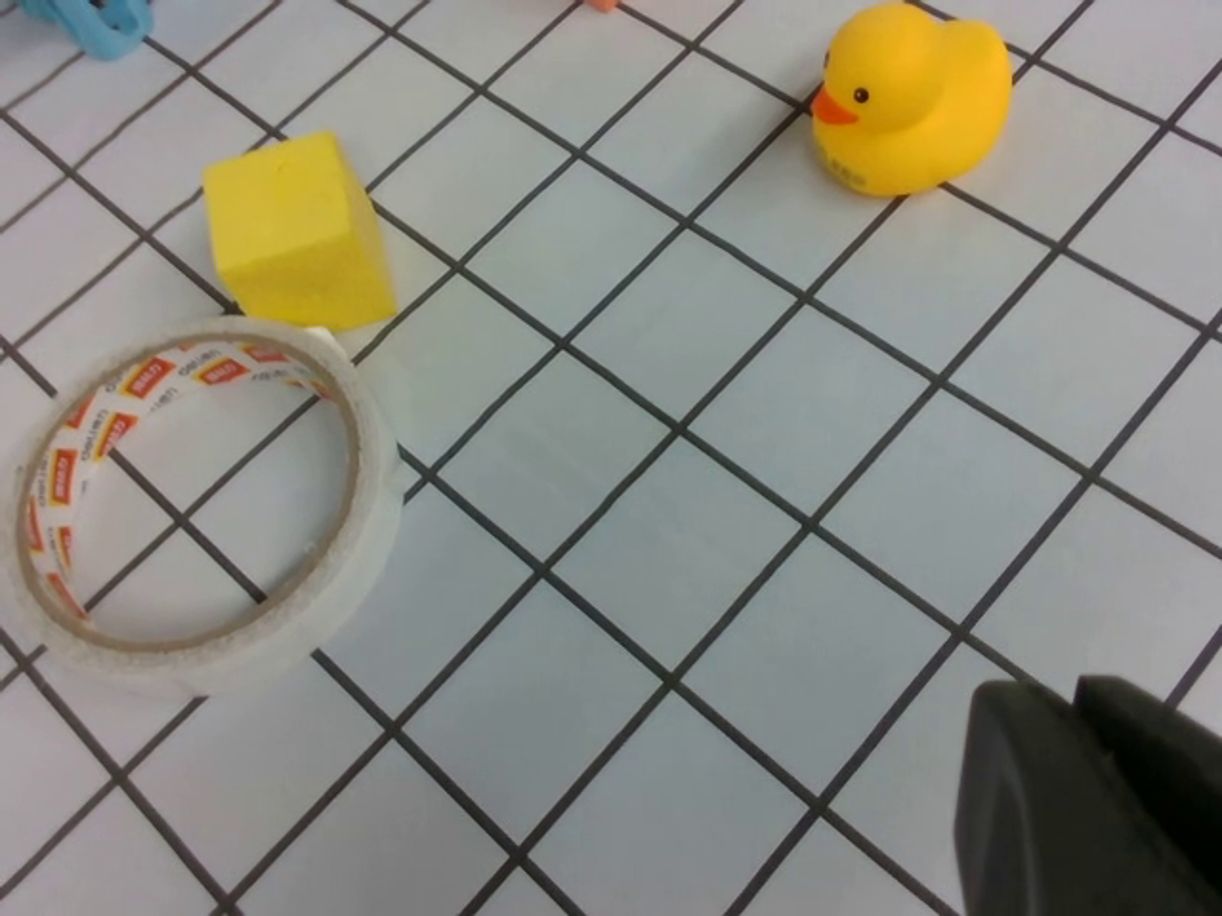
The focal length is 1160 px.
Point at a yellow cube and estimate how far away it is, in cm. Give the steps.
Pixel: (296, 229)
Endpoints: (272, 145), (317, 325)
Span in the image = sqrt((317 - 272)^2 + (325 - 145)^2) = 186 px
Physical span: about 4.4 cm
Distance from the camera = focal length * physical span / span in the image = 1160 * 4.4 / 186 = 27.4 cm
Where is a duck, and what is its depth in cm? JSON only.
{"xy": [913, 94], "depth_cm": 26.9}
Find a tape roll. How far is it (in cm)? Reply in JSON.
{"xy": [191, 514], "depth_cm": 28.1}
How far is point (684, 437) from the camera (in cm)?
27.2
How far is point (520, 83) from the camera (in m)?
0.33
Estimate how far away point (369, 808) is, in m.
0.24
